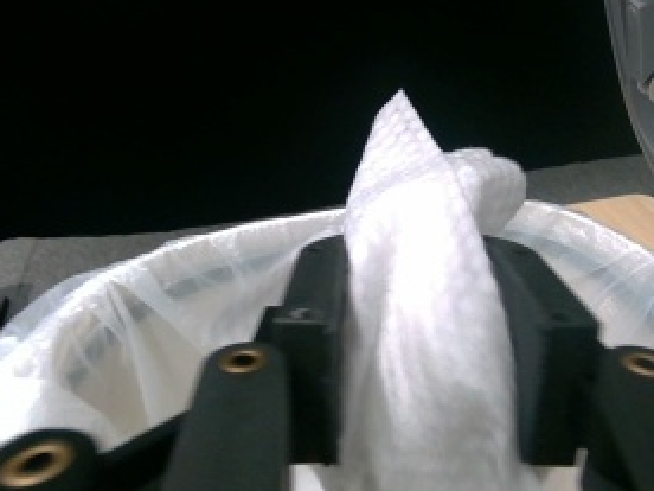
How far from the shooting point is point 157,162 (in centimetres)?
101.1

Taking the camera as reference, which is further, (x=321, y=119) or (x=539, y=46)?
(x=321, y=119)

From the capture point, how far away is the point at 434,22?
2.486 ft

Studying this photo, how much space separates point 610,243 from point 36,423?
0.591 feet

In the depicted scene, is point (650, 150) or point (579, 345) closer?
point (579, 345)

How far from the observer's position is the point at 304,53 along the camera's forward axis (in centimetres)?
81.5

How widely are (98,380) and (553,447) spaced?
0.133 metres

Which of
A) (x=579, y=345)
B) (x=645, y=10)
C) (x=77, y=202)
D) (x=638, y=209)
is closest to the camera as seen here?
(x=579, y=345)

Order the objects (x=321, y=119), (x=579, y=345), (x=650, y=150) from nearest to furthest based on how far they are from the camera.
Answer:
1. (x=579, y=345)
2. (x=650, y=150)
3. (x=321, y=119)

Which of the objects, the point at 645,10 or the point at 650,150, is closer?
the point at 645,10

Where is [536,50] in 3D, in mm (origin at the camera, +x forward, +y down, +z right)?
(773, -302, 326)

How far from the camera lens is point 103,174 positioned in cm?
105.1

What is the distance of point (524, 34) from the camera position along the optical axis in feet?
2.488

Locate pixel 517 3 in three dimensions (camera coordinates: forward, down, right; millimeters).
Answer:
(731, -355, 280)

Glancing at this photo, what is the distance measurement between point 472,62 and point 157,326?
0.753 meters

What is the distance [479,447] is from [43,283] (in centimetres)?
142.5

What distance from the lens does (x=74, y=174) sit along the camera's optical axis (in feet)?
3.478

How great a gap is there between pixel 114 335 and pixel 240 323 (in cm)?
4.2

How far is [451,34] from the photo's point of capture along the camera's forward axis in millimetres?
768

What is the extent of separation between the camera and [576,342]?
71mm

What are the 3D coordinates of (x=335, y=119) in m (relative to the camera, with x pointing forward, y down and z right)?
(0.891, -0.218, 0.016)

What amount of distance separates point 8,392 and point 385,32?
75.7cm

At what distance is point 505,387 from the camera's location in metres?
0.080
